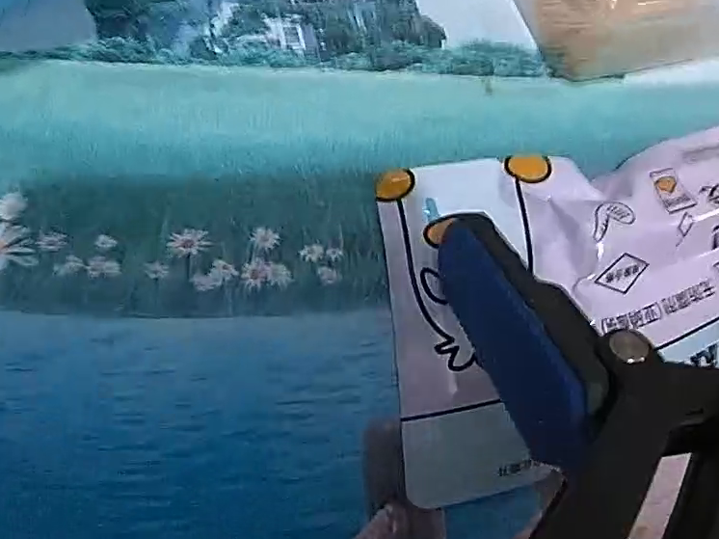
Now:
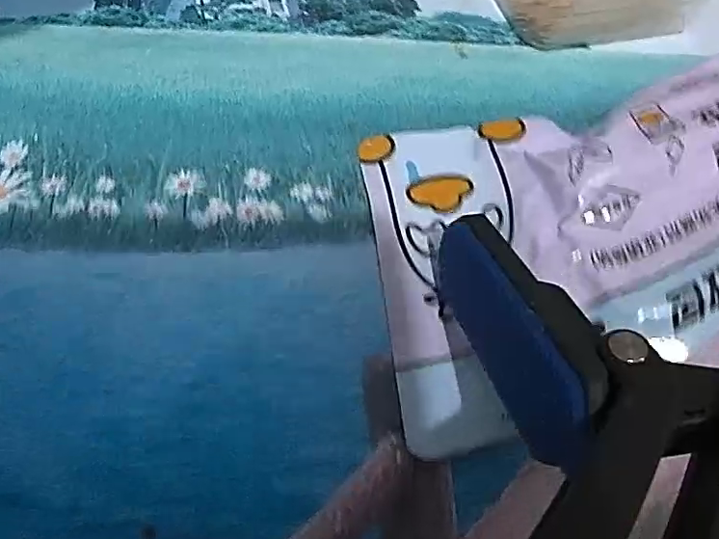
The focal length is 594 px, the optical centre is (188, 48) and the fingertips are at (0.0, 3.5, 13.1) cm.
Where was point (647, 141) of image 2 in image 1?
[664, 208]
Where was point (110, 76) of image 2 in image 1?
[113, 119]
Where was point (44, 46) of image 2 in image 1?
[45, 84]
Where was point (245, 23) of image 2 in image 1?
[257, 58]
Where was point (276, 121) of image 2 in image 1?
[287, 170]
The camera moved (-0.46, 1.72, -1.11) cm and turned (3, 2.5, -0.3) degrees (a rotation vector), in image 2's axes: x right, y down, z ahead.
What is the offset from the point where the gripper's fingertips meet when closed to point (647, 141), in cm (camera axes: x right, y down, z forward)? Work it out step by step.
Match in image 1: (664, 208)
Lens distortion: too large to triangulate
Estimated depth ≈ 11.7 cm
Right of the camera ≈ 11.8 cm
Down from the camera ≈ 2.4 cm
Offset = (right, down, depth) − fingertips = (11.8, 2.4, 11.7) − (0.0, 3.5, 13.1) = (11.8, -1.1, -1.4) cm
Between the fingers? no
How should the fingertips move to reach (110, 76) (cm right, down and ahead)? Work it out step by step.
Match in image 1: (113, 119)
Lens distortion: small
With the camera's turn undone = (113, 119) rotated by (-3, -2.5, 0.3) degrees = (85, 151)
Parallax in y = 151 − 76 = 75 px
Pixels from centre = 151 − 48 = 103 px
Depth = (focal length × move down − pixels from centre × move ahead) / parallax = (594 × 1.72 − 103 × (-1.11)) / 75 = (1021.68 − (-114.33)) / 75 = 1136.01 / 75 = 15.1 cm
Right of the camera = (x − centre x) × depth / focal length = (110 − 188) × 15.1 / 594 = -2.0 cm
Down from the camera = (y − centre y) × depth / focal length = (76 − 48) × 15.1 / 594 = 0.7 cm
Offset = (right, down, depth) − fingertips = (-2.0, 0.7, 15.1) − (0.0, 3.5, 13.1) = (-2.0, -2.8, 2.0) cm
Between the fingers? no
